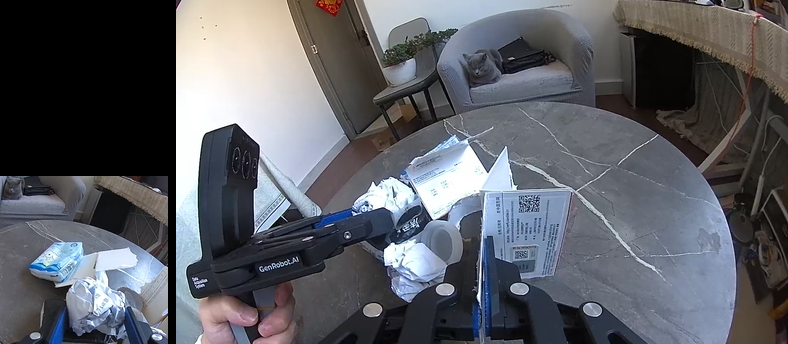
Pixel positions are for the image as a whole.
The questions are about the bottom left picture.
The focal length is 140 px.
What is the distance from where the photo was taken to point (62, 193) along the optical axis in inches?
40.91

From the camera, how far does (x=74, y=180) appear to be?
0.94 metres

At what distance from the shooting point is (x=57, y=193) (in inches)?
42.99

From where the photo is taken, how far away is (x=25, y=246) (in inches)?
9.12

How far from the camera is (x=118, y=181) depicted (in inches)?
46.94

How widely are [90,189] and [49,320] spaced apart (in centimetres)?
172.9

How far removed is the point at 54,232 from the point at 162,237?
1.07 metres

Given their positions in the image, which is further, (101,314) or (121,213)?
(121,213)

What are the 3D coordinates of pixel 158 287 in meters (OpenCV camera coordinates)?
(0.100, 0.036, 0.169)

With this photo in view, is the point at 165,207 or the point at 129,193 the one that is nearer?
the point at 165,207

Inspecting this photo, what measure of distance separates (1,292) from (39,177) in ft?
4.43

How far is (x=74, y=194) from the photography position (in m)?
0.94

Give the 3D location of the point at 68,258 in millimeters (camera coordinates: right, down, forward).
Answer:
(-21, -2, 189)

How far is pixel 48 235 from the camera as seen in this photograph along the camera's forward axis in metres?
0.28

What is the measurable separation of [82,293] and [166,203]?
95.8cm

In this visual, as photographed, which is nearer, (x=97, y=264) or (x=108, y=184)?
(x=97, y=264)

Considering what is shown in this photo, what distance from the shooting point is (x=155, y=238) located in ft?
4.41
